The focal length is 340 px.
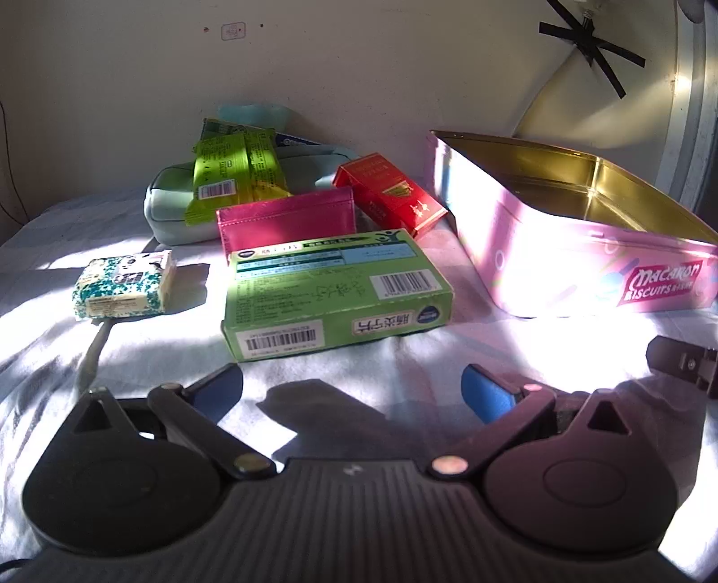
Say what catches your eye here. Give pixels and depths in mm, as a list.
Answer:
- magenta wallet [287,220]: 227 mm
- open pink biscuit tin [560,265]: 177 mm
- pale blue pouch [170,210]: 258 mm
- small teal-speckled packet [125,282]: 191 mm
- white cloth [134,354]: 170 mm
- red box [390,192]: 263 mm

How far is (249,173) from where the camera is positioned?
0.26m

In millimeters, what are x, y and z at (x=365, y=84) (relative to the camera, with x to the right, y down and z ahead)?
(18, -268, 373)

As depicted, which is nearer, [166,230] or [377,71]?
[166,230]

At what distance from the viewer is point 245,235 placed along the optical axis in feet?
0.73

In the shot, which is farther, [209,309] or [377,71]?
[377,71]

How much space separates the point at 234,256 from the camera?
0.21 m

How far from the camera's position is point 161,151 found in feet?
1.36

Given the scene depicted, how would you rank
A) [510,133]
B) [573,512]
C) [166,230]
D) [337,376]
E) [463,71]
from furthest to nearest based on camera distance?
[510,133]
[463,71]
[166,230]
[337,376]
[573,512]

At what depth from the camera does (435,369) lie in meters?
0.17

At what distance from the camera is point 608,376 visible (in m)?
0.15

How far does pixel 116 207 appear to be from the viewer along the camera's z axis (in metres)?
0.37

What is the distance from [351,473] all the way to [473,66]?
0.47 meters

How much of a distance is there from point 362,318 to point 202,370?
0.09 m

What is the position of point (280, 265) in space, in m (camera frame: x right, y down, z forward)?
(-0.042, -0.016, 0.195)

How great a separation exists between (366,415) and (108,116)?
556 mm

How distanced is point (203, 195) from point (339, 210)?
0.368ft

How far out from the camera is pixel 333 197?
9.15 inches
